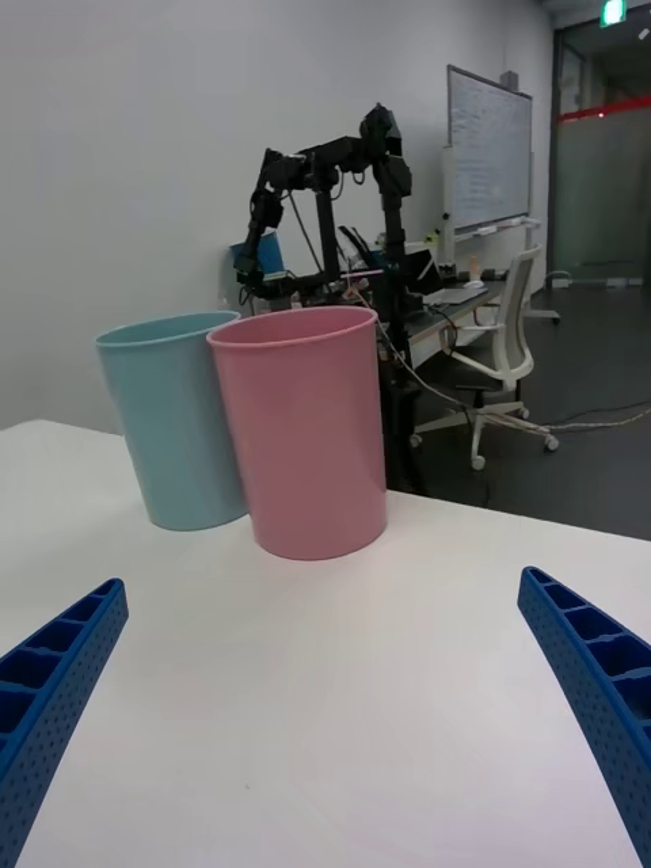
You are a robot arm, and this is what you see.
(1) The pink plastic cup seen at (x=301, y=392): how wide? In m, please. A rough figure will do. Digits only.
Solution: 0.14
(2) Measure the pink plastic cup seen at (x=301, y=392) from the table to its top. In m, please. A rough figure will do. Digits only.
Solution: 0.22
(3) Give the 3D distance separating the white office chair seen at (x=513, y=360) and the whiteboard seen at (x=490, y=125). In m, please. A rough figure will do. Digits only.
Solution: 2.10
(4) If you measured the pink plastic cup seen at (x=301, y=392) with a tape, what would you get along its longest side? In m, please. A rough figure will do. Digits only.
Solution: 0.27
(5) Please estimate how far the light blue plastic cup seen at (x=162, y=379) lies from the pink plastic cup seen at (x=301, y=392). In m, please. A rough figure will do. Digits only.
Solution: 0.17
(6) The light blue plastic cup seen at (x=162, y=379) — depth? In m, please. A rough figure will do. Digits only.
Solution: 0.54
